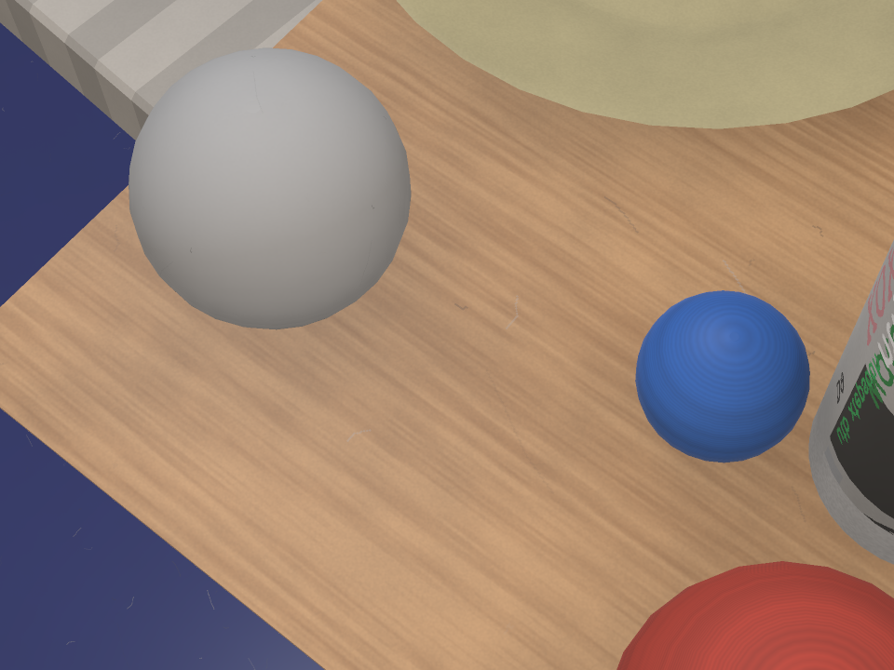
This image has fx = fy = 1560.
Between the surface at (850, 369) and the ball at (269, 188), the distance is 13 cm.
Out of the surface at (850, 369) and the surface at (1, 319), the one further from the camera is the surface at (1, 319).
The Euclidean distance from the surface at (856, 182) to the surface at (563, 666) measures 15 cm.
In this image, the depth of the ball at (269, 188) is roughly 34 cm.
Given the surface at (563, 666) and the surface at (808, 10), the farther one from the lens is the surface at (808, 10).
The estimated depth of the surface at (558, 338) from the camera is 39 cm.
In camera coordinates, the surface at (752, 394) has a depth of 34 cm.
